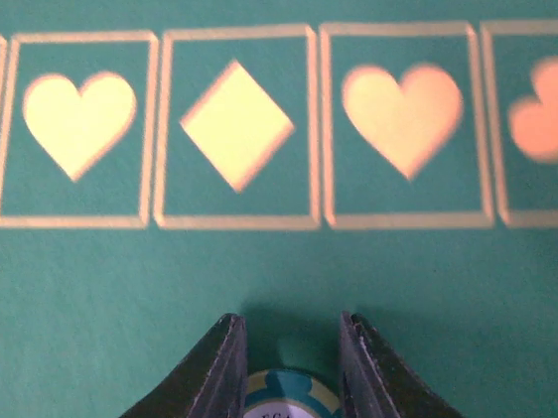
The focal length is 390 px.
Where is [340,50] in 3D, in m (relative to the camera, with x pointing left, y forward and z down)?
(-0.017, 0.105, -0.044)

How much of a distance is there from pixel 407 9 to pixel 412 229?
0.203 feet

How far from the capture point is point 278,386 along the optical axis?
89 mm

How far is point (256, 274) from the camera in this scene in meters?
0.099

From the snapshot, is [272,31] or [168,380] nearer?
[168,380]

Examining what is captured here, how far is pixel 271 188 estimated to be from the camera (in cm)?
10.2

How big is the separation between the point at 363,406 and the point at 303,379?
0.85 inches

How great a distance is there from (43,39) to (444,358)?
0.139 metres

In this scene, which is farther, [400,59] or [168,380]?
[400,59]

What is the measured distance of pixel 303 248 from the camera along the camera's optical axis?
9.9cm

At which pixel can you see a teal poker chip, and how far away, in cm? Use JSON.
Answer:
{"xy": [287, 412], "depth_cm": 8.8}

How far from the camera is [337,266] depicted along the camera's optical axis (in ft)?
0.323

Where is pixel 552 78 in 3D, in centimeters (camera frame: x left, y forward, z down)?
(-7.4, 10.1, -3.5)

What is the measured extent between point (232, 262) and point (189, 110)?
0.043m

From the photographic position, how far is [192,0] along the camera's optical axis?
0.110 m

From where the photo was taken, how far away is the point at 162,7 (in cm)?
11.0

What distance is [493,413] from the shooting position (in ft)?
0.302

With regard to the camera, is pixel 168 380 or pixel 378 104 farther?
pixel 378 104
